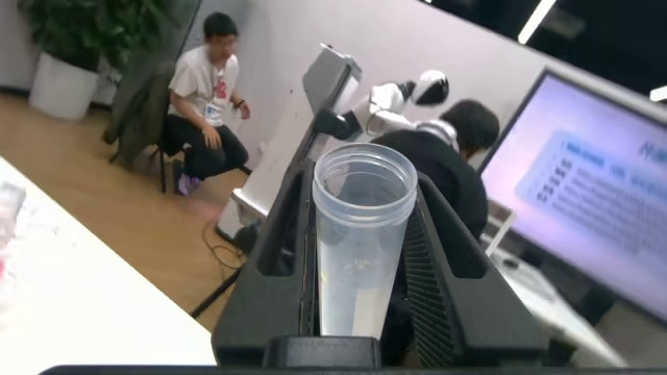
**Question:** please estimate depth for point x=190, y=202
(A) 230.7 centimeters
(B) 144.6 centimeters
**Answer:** A

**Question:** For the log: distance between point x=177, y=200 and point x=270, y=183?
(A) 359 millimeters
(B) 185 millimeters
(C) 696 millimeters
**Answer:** C

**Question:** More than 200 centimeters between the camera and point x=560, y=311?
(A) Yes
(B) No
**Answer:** B

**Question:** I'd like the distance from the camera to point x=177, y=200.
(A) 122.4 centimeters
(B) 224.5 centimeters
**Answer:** B

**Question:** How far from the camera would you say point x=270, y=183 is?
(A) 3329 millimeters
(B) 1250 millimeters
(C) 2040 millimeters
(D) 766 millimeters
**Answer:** C

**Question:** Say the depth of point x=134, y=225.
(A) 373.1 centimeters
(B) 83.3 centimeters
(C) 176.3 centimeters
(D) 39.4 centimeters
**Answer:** C

